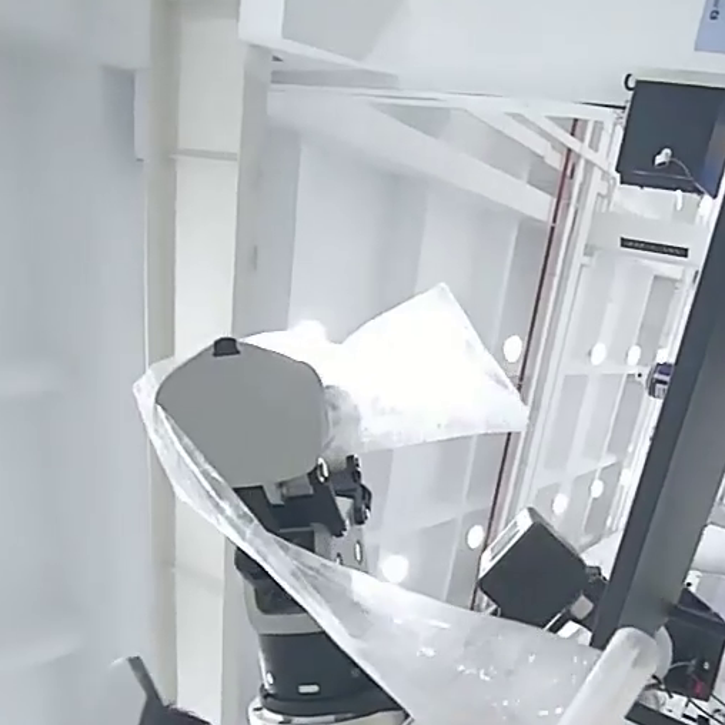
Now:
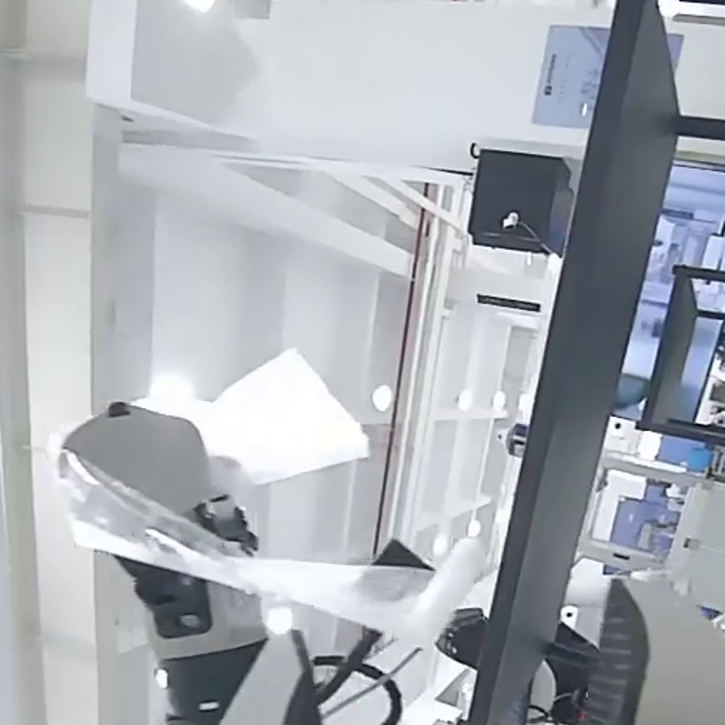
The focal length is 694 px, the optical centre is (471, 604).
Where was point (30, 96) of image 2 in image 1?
[186, 37]
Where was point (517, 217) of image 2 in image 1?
[670, 154]
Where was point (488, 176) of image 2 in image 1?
[643, 109]
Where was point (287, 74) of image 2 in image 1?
[435, 8]
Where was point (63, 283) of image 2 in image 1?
[213, 224]
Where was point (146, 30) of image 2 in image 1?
out of view
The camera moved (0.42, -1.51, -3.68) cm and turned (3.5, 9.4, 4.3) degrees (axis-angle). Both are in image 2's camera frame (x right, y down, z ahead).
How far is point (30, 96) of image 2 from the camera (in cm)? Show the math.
Same point in image 1: (186, 37)
Lens distortion: too large to triangulate
Depth by eye: about 289.0 cm
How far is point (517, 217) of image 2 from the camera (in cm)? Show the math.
Same point in image 1: (670, 154)
Lens distortion: too large to triangulate
Depth by eye: about 333.5 cm
